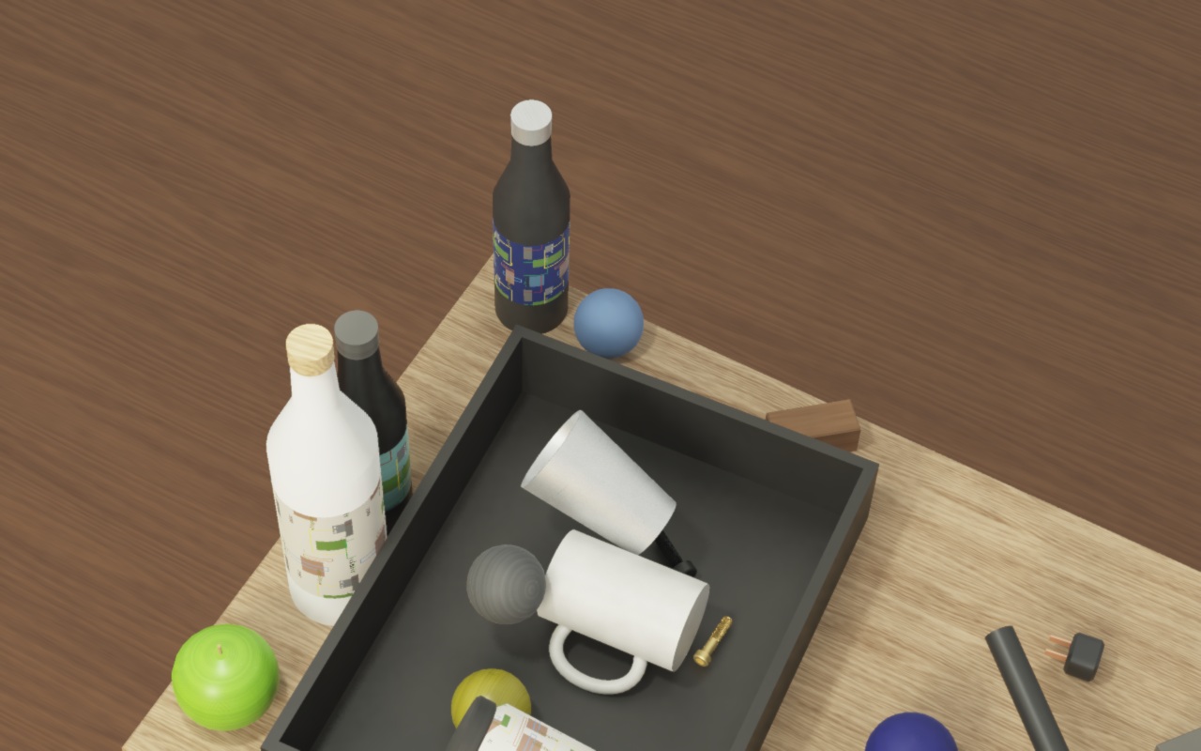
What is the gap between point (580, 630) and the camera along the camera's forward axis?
1.707m

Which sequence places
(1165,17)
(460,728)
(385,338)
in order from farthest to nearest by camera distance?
1. (1165,17)
2. (385,338)
3. (460,728)

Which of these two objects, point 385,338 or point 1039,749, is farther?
point 385,338

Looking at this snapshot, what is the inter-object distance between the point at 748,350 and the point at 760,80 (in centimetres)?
47.9

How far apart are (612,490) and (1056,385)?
1472 millimetres

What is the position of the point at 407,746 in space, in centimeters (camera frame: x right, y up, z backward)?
(-13.8, -26.6, -168.8)

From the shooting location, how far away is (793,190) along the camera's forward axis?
10.606ft

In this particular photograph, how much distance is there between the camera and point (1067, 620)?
5.793 feet

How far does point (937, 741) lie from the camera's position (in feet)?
5.359

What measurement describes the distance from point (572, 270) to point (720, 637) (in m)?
1.449

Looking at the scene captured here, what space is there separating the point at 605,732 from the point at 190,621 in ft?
4.007

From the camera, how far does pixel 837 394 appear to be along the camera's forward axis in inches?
119.40

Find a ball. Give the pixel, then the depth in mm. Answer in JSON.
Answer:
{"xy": [608, 323], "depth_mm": 1855}

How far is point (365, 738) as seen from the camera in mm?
1692

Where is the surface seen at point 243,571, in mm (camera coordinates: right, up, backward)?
(-433, -237, -2858)

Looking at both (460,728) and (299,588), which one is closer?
(460,728)

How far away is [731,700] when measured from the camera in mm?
1716

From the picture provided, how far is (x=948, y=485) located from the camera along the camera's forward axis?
183.4 cm
